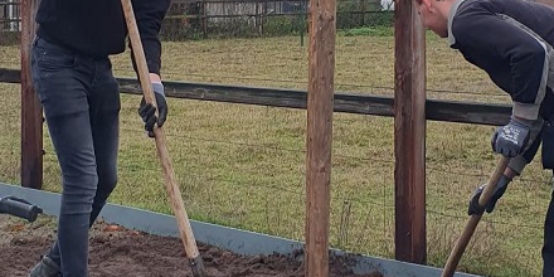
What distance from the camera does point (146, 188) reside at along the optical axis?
24.8 feet

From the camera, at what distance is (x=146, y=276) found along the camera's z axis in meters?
5.28

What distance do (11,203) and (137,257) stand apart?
6.32ft

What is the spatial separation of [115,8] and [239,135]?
5.93 metres

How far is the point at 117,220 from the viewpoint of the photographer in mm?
6314

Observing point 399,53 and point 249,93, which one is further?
point 249,93

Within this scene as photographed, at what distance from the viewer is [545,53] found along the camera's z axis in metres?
3.75

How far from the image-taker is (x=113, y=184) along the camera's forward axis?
4535mm

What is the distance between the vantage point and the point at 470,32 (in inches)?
151

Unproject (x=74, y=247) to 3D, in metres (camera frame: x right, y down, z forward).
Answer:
(-0.75, 0.40, 4.19)

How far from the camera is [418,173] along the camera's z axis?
5.28m

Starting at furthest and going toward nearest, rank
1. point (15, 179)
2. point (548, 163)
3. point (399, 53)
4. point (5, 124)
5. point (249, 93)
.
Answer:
point (5, 124), point (15, 179), point (249, 93), point (399, 53), point (548, 163)

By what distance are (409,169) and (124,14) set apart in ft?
5.58

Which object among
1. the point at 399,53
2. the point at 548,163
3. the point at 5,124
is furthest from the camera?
the point at 5,124

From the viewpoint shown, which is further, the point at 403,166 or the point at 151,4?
the point at 403,166

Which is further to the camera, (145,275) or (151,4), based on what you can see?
(145,275)

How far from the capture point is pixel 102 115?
14.4 ft

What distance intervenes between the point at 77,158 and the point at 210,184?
3.52 m

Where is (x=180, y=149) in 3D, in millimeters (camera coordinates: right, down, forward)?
(-783, 87, 9216)

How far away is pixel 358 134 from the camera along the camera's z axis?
33.7 feet

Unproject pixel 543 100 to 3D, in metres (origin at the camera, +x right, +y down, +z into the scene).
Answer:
(0.90, -0.13, 3.86)

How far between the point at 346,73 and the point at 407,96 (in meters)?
8.46

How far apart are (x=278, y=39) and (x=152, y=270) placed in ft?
22.1
